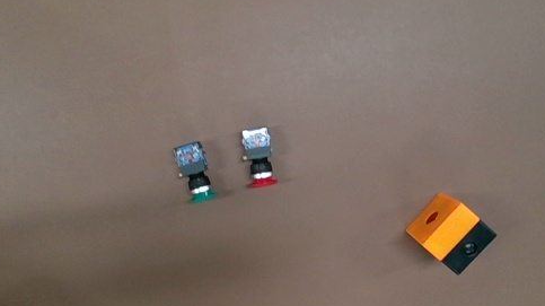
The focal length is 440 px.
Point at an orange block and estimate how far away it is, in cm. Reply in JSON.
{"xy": [442, 225], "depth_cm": 54.4}
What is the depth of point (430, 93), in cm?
58.1
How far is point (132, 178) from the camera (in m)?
0.606
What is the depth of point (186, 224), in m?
0.620
